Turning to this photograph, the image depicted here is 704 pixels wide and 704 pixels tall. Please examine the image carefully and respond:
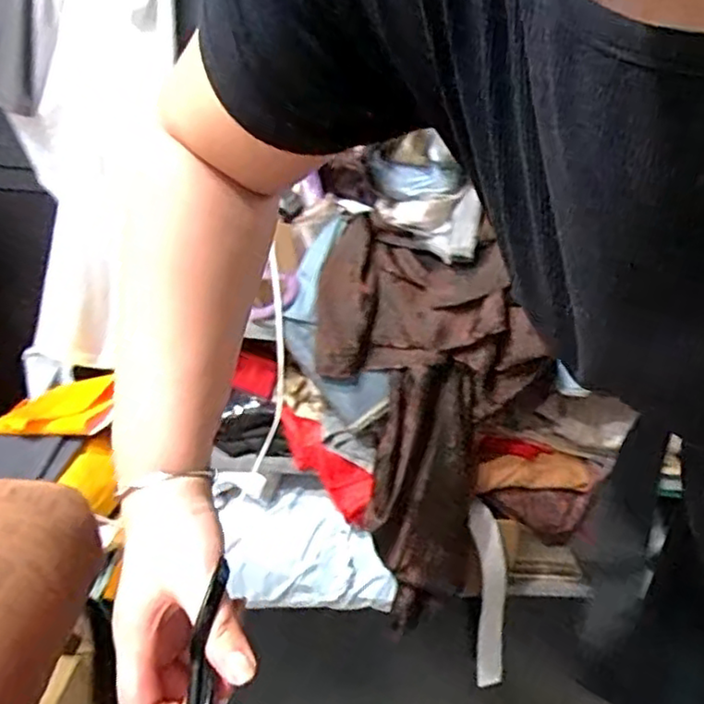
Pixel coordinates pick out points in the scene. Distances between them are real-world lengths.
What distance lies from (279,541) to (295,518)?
0.161ft

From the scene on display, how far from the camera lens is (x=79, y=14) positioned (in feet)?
3.593

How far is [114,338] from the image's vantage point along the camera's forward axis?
1.279 m

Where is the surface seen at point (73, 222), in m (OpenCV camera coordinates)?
(-0.497, -0.231, 1.209)

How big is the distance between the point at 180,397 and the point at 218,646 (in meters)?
0.142

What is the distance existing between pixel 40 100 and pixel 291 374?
61.2 cm

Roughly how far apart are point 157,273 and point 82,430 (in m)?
0.365

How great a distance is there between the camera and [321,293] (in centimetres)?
106.5

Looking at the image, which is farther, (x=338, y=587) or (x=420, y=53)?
(x=338, y=587)

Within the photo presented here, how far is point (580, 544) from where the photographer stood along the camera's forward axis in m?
1.231

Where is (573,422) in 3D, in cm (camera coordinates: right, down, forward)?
(39.6, 12.6, 121.2)

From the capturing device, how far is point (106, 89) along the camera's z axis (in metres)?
1.203

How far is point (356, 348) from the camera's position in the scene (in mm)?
1046

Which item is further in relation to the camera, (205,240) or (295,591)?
(295,591)

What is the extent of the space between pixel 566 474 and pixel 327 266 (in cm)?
55.2

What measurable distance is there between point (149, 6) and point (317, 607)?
3.430 feet

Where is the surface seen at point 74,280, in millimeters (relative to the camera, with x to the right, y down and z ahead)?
(-496, -128, 1210)

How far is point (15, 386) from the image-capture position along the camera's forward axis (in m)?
1.444

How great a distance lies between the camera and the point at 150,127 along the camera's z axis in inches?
50.54

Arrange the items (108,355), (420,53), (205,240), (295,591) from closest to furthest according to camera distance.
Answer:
(420,53), (205,240), (295,591), (108,355)

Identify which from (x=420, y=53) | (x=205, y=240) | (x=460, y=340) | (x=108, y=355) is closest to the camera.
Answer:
(x=420, y=53)

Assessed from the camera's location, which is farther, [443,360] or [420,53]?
[443,360]

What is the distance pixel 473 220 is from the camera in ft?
3.434
